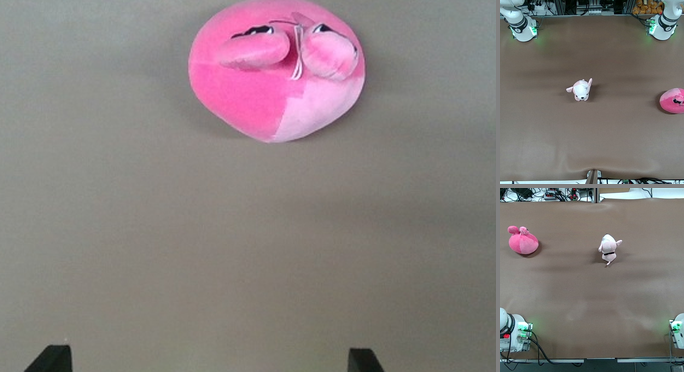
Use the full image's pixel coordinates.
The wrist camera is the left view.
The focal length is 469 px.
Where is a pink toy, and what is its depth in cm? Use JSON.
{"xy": [279, 70], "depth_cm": 41.6}
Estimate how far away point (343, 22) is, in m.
0.481
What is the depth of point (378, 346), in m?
0.658
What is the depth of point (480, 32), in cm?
51.9
